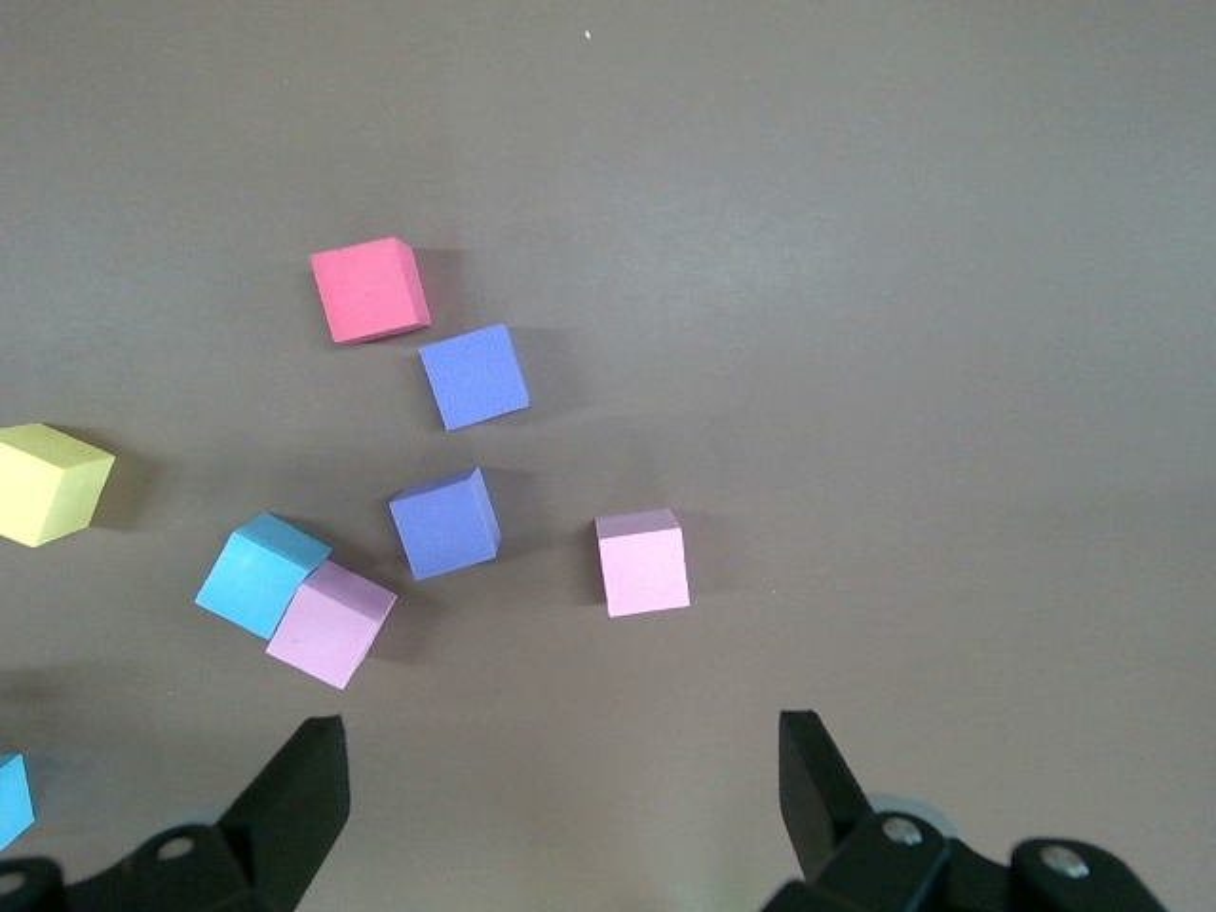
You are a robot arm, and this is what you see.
Which way the light blue block at (x=268, y=555) moves to reach the purple block at (x=639, y=542), left or right in the image: right.
In the frame, the yellow block at (x=52, y=475) relative to the light blue block at (x=268, y=555) is on the left.
In this photo, the way the pink cube at (x=369, y=284) must go, left or right, to reach the purple block at (x=639, y=542) is right.
The vertical direction in the picture that takes the purple block at (x=639, y=542) to the pink cube at (x=369, y=284) is up.
Sliding the yellow block at (x=52, y=475) over to the pink cube at (x=369, y=284) would move it in the image in this vertical direction: up.
